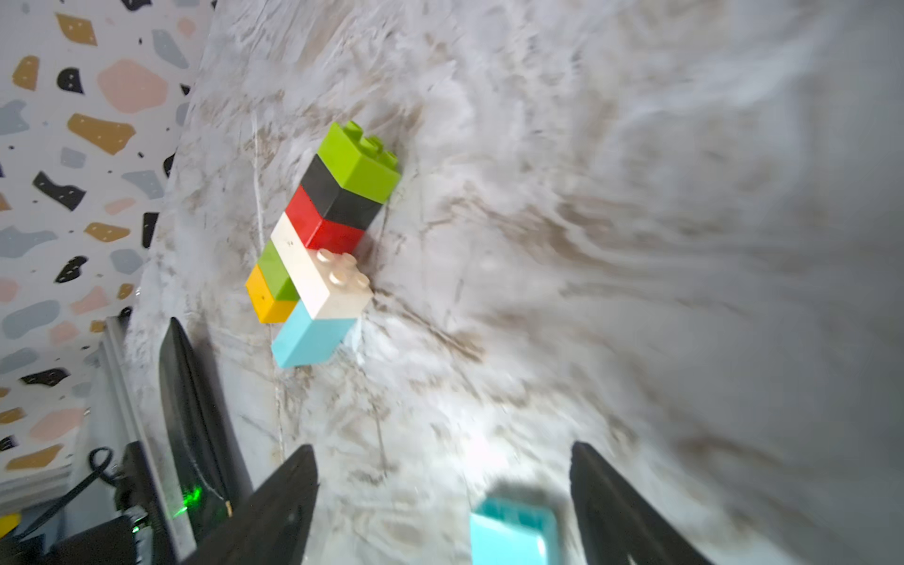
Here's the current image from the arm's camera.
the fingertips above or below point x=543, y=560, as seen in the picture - Above
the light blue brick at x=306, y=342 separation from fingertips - 11.5 cm
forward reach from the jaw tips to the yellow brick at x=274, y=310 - 9.9 cm
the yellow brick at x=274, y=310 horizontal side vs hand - Left
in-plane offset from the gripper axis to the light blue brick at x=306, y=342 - Left by 7.9 cm and down by 2.0 cm
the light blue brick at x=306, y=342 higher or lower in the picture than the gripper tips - Higher
